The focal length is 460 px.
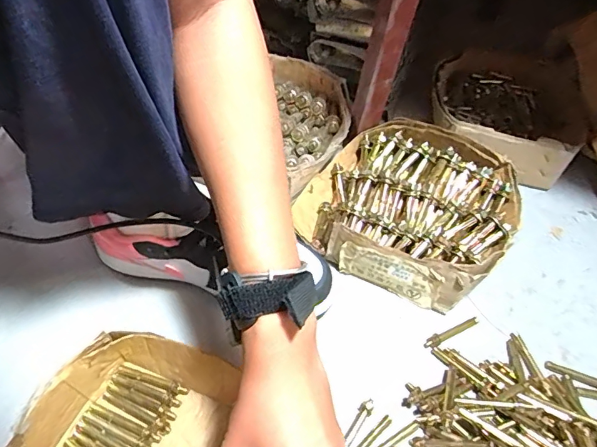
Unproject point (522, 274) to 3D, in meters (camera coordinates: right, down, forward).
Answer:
(0.258, 0.059, 0.530)

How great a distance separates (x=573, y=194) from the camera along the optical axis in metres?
0.618

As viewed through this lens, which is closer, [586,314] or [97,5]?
[97,5]

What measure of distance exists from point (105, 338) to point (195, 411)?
0.103 m

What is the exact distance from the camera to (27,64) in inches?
7.69

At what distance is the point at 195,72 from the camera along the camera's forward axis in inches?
10.80

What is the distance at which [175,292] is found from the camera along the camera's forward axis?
0.480m

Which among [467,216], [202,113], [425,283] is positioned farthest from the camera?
[467,216]

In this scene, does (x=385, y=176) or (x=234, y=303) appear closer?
(x=234, y=303)

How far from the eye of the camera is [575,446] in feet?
1.285

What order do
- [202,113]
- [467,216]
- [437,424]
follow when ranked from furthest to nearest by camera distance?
[467,216] > [437,424] > [202,113]

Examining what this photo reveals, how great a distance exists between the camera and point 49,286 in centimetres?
47.9

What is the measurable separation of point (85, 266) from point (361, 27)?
453mm

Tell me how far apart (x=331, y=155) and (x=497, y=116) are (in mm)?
269

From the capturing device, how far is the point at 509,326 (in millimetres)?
492

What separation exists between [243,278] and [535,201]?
478 millimetres

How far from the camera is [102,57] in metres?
0.213

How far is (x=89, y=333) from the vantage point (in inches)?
18.07

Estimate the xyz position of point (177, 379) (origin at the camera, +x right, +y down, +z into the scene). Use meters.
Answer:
(-0.109, 0.142, 0.418)

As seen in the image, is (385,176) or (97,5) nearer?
(97,5)

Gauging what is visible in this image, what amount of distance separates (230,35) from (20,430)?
12.43 inches

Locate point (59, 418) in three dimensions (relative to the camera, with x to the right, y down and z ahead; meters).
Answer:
(-0.193, 0.158, 0.371)

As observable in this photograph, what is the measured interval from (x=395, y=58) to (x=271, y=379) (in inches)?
14.66
